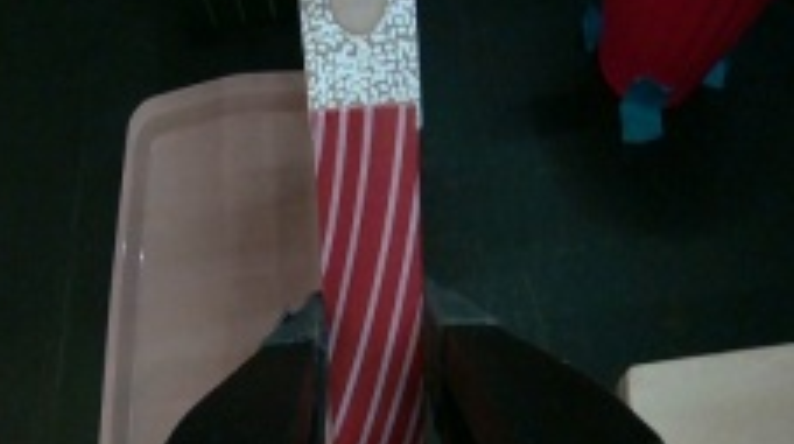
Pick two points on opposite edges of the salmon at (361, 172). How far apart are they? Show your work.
Physical span ≈ 2.1 cm
Edge pixels: (320, 175), (418, 170)
Apparent span = √((418 - 320)² + (175 - 170)²) = 98 px
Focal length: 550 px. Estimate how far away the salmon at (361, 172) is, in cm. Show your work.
Distance = focal length × physical span / apparent span = 550 × 2.1 / 98 = 11.8 cm
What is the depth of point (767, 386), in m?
0.167
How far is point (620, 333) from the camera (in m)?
0.282
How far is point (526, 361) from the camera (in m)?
0.098
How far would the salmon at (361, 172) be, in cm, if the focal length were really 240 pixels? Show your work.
Distance = focal length × physical span / apparent span = 240 × 2.1 / 98 = 5.1 cm
